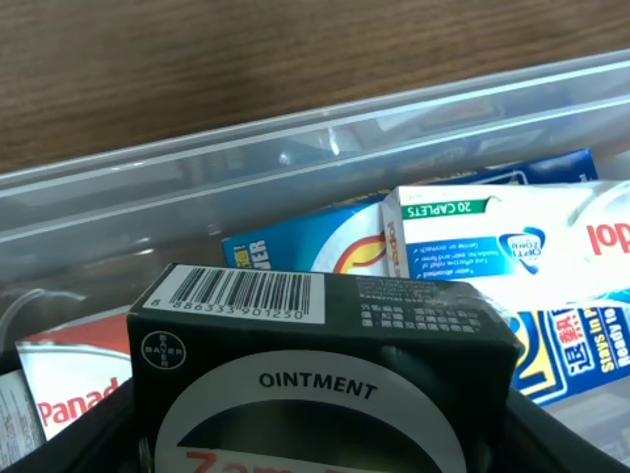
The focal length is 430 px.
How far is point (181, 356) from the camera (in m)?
0.07
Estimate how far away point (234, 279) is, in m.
0.08
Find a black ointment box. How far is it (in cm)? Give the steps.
Position in the image: (311, 372)
Opposite edges: (133, 368), (512, 368)
Size in pixels = 512 - 133 = 379 px
True size ≈ 6.0 cm
Depth = focal length * true size / size in pixels = 430 * 6.0 / 379 = 6.8 cm
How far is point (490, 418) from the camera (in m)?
0.07
